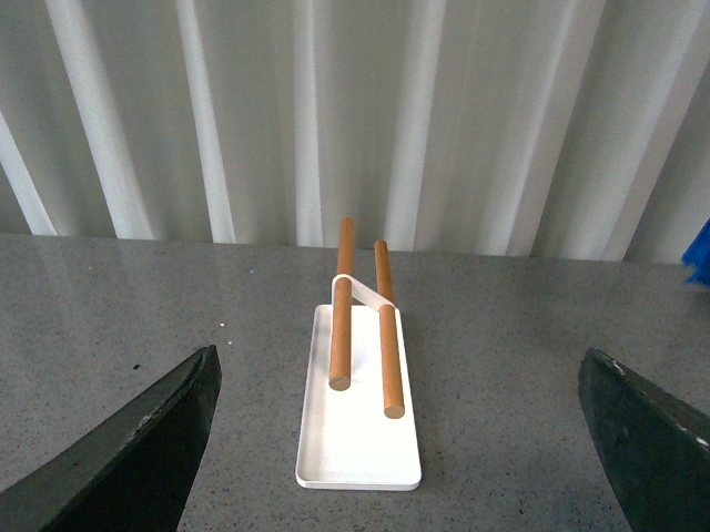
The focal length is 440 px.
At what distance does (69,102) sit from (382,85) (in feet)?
1.488

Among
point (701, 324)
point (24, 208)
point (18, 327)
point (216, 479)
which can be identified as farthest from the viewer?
point (24, 208)

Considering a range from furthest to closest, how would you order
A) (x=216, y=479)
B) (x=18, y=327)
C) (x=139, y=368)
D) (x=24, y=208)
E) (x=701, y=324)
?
(x=24, y=208)
(x=701, y=324)
(x=18, y=327)
(x=139, y=368)
(x=216, y=479)

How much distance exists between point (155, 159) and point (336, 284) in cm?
45.0

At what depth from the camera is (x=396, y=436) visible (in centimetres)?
41.1

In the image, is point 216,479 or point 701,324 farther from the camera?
point 701,324

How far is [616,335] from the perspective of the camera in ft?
1.846

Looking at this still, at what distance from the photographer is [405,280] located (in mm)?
655

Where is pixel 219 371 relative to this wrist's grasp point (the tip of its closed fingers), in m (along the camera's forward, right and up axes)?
(0.001, -0.040, -0.002)

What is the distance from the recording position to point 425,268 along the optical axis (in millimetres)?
690

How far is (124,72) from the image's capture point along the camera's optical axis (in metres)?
0.592

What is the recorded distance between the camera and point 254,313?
1.874 feet

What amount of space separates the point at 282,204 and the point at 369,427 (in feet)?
1.409

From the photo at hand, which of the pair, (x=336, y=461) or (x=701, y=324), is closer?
(x=336, y=461)

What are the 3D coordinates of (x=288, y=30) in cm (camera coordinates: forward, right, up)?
(56.3, -8.4, 31.1)

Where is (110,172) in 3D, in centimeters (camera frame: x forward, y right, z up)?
(65.6, -36.5, 15.0)

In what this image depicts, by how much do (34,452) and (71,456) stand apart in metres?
0.421

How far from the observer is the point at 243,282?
2.076ft

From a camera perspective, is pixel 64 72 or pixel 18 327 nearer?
pixel 18 327

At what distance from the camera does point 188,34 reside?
0.539 m

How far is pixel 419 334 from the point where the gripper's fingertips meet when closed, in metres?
0.457

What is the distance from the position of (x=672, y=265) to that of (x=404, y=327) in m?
0.501

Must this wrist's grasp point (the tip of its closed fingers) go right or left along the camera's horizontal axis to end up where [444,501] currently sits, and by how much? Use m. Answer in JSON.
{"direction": "right", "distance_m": 0.065}

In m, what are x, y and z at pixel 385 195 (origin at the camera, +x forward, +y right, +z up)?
(0.702, 0.049, 0.122)

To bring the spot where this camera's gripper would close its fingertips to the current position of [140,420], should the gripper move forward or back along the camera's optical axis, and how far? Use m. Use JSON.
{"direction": "back", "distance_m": 0.029}

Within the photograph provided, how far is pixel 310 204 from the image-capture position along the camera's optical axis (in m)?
0.691

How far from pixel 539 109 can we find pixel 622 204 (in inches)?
8.12
